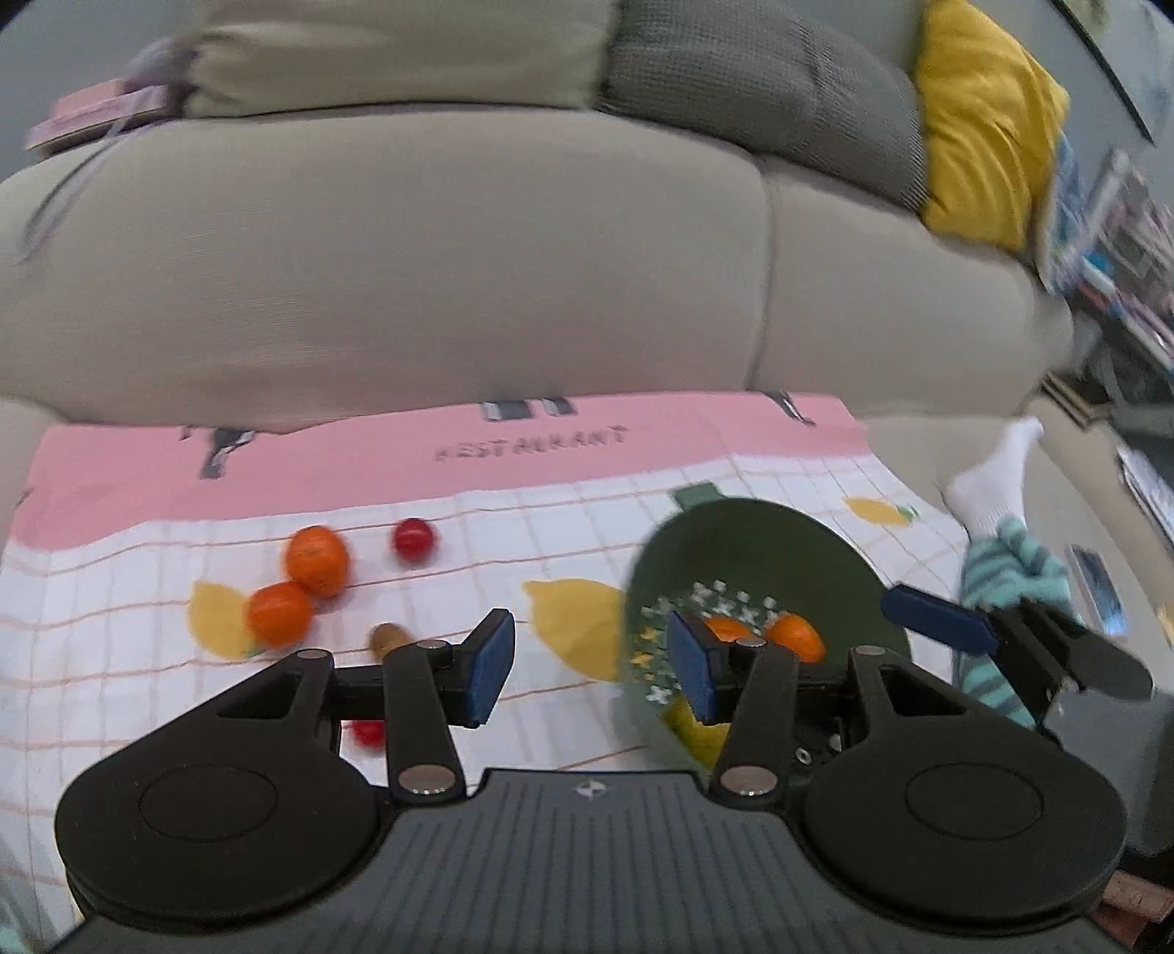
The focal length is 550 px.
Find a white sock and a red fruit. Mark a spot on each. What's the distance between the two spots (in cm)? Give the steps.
White sock: pixel (991, 478), depth ≈ 51.5 cm
Red fruit: pixel (413, 540), depth ≈ 34.9 cm
Difference in the image plane ≈ 58.8 cm
Depth difference = 51.5 - 34.9 = 16.6 cm
Straight-line distance = √(difference in the image plane² + depth difference²) = √(58.8² + 16.6²) = 61.1 cm
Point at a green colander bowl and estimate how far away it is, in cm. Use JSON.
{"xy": [764, 558], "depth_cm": 37.0}
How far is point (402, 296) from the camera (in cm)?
43.4
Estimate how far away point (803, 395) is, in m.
0.618
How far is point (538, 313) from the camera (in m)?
0.485
